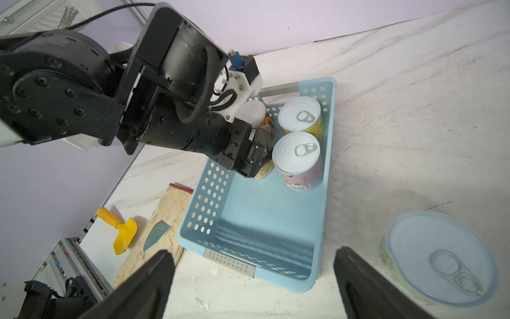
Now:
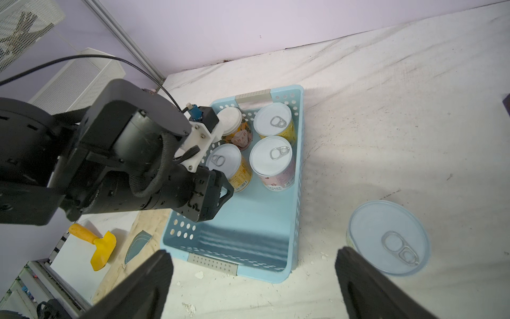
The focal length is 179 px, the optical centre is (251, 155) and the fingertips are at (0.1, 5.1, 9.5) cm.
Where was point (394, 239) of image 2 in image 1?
[448, 260]
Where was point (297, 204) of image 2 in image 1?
[324, 207]
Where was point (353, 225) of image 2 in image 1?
[393, 238]
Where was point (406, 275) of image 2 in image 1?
[463, 305]
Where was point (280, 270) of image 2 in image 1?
[302, 278]
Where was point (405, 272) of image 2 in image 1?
[462, 302]
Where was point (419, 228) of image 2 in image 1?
[482, 250]
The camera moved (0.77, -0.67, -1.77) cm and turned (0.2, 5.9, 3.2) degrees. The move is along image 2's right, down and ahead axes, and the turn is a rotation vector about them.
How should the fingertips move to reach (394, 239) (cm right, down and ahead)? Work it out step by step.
In image 1: (448, 260)
Lens distortion: small
Without the rotation = (448, 260) rotated by (-0.2, -5.9, -3.2) degrees = (416, 241)
Shift in x = 416 - 394 = 22 px
Pixels from centre = 416 - 251 = 165 px
Depth = (focal length * move right - pixels from centre * move ahead) / shift = (179 * 0.77 - 165 * (-1.77)) / 22 = (137.83 - (-292.05)) / 22 = 429.88 / 22 = 19.5 cm
Right of the camera ≈ 15.6 cm
Down from the camera ≈ 8.6 cm
From the fingertips = (right, down, depth) - fingertips = (15.6, 8.6, 19.5) - (0.1, 5.1, 9.5) = (15.5, 3.5, 10.0) cm
Would the fingertips close on that exact spot? no
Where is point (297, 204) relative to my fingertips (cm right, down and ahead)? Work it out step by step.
In image 1: (324, 207)
Lens distortion: small
Without the rotation = (324, 207) rotated by (-0.2, -5.9, -3.2) degrees = (306, 202)
Shift in x = 306 - 297 = 9 px, too small to triangulate
Depth by eye ≈ 23.6 cm
Right of the camera ≈ 6.0 cm
Down from the camera ≈ 6.0 cm
From the fingertips = (right, down, depth) - fingertips = (6.0, 6.0, 23.6) - (0.1, 5.1, 9.5) = (5.9, 0.9, 14.1) cm
Would the fingertips close on that exact spot? no
